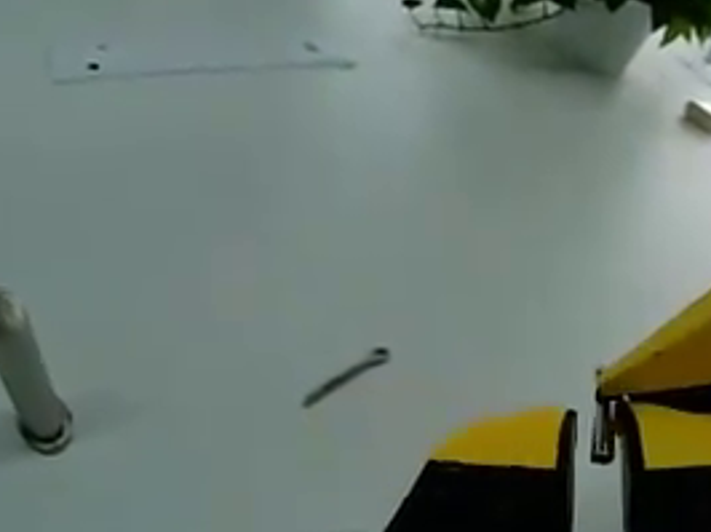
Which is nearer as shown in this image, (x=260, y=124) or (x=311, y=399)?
(x=311, y=399)

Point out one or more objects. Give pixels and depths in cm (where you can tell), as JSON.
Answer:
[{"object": "small cotter pin", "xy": [602, 431]}, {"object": "loose cotter pin", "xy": [340, 378], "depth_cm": 26.1}]

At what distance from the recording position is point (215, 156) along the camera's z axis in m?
0.36

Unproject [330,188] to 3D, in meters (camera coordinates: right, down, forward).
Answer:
(-0.017, -0.049, 0.368)

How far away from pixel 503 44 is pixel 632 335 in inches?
20.98

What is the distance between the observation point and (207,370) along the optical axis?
0.25 metres

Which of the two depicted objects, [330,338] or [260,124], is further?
[260,124]

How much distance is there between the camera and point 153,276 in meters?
0.28

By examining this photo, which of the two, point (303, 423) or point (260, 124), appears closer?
point (303, 423)

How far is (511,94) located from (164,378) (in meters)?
0.48

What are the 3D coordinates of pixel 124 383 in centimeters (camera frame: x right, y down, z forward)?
(-10.4, 5.3, 23.0)

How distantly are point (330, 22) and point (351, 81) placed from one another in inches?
5.74

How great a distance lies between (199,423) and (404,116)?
1.076 ft

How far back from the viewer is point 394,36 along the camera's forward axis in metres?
0.61

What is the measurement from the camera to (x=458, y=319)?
0.30 m

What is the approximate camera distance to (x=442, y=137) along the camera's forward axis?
0.46 m

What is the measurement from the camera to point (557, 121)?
0.56 m

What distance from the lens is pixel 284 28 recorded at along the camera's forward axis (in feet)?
1.80
